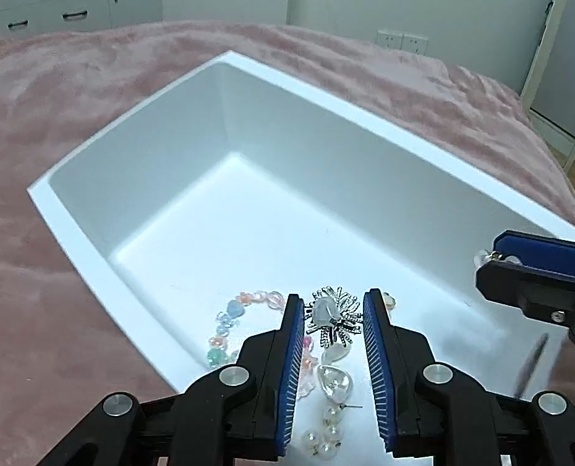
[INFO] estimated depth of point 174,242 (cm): 29
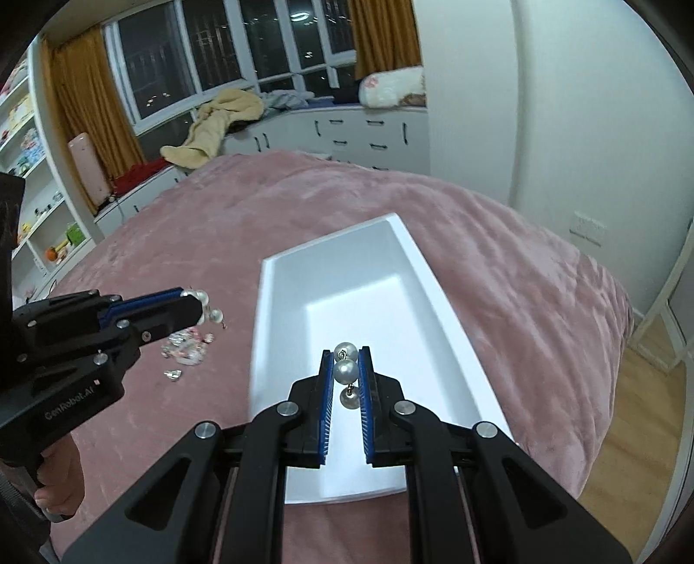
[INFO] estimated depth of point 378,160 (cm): 162
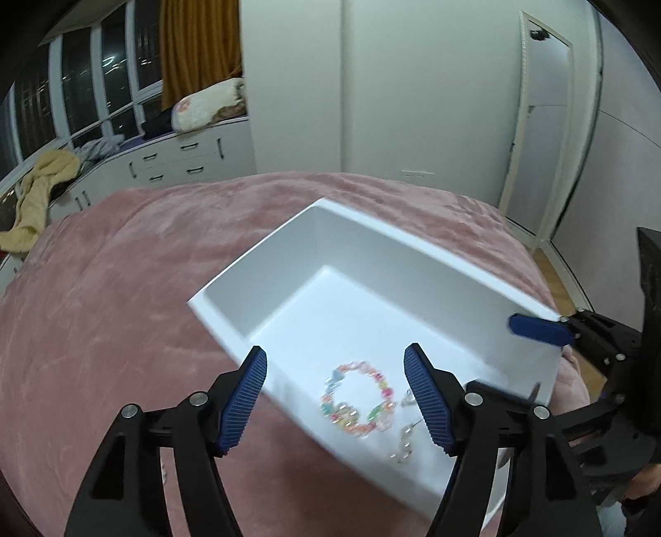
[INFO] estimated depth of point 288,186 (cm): 48
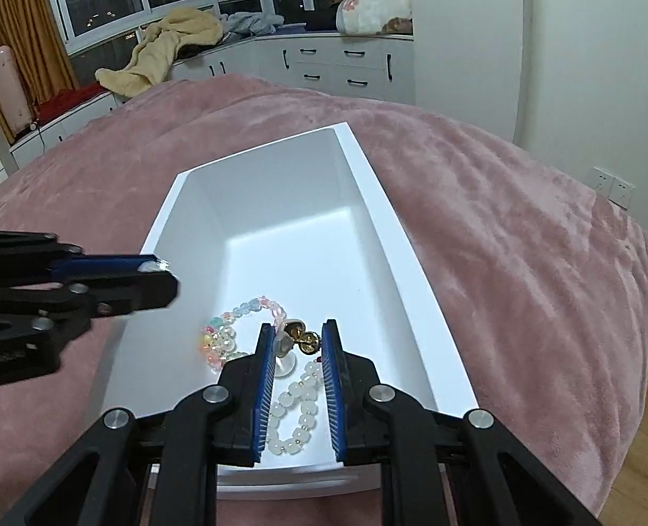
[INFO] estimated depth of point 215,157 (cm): 51
